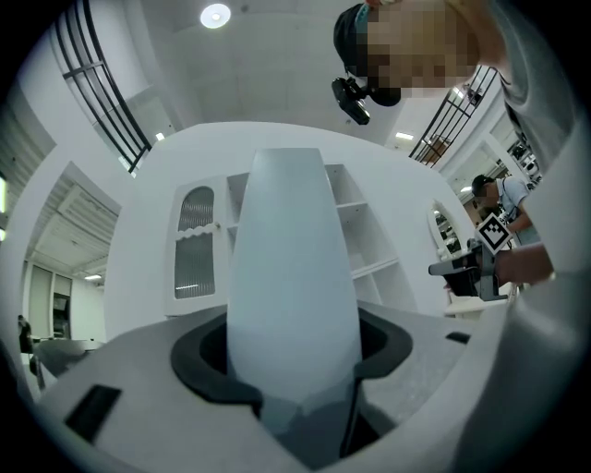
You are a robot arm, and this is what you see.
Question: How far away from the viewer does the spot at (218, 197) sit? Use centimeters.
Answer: 59.2 cm

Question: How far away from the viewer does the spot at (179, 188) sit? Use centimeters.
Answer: 60.6 cm

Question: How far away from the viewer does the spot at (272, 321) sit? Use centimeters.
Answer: 6.8 cm

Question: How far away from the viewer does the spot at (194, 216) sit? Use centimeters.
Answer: 54.7 cm

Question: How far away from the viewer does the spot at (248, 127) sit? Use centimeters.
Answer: 141.8 cm

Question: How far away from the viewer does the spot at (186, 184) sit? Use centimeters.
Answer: 62.0 cm

